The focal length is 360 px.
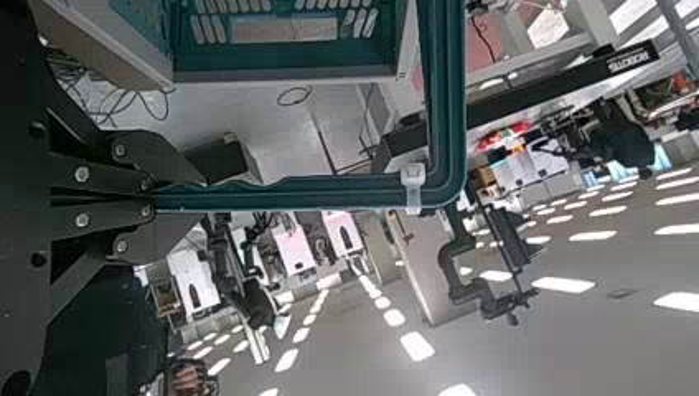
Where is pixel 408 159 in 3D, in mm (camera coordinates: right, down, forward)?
(228, -176, 1459)

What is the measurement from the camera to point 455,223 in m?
1.695

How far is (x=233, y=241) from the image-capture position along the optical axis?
8.017ft

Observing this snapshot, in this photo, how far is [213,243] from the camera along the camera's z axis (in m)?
2.248

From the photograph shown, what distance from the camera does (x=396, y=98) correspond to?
1385 mm

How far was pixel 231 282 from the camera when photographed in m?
2.359

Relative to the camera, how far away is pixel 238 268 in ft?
8.187

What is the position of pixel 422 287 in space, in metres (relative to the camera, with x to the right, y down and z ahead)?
(1.077, 1.303, 5.436)

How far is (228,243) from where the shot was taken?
232.8 cm

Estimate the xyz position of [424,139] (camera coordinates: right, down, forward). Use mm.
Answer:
(277, -241, 1369)

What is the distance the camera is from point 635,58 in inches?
55.99

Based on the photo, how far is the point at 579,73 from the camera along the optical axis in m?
1.418
